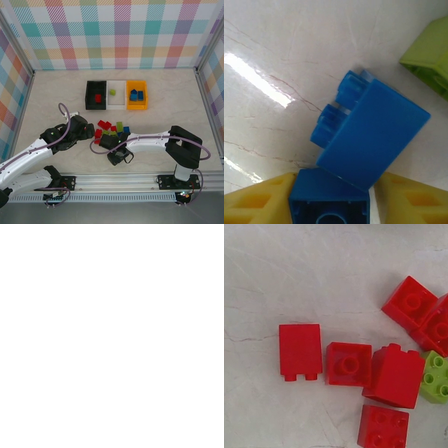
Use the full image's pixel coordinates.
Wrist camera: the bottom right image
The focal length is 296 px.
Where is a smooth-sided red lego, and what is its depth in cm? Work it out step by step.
Pixel: (300, 349)
Endpoints: (300, 324), (300, 374)
Size in pixels = 374 - 324 = 50 px
Actual size ≈ 3.8 cm
Distance from the camera = focal length · actual size / size in pixels = 296 · 3.8 / 50 = 22.5 cm
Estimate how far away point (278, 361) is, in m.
0.234
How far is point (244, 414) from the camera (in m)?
0.222
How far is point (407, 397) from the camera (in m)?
0.213
